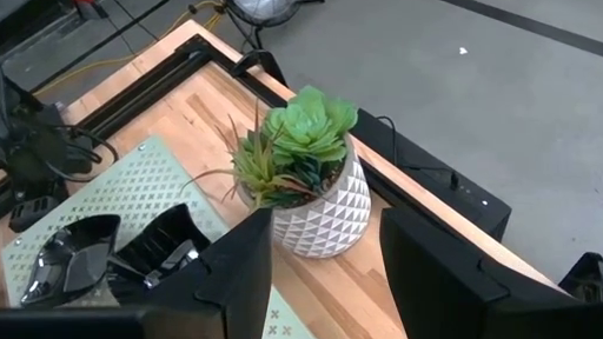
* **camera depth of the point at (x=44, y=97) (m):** 2.55
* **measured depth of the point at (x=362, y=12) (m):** 2.09
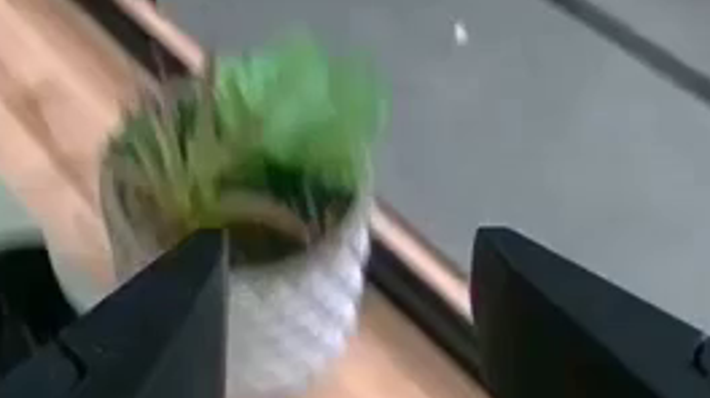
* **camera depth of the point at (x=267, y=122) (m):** 0.38
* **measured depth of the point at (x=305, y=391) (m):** 0.48
